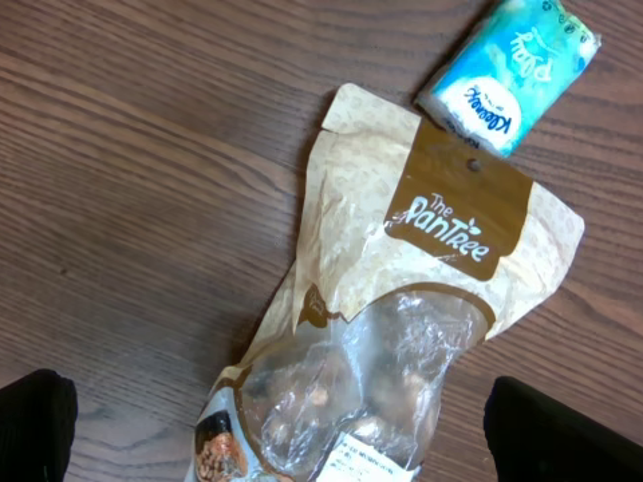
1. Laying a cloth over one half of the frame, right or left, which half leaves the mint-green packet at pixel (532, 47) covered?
right
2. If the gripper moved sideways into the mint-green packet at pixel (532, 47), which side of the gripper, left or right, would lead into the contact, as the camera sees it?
right
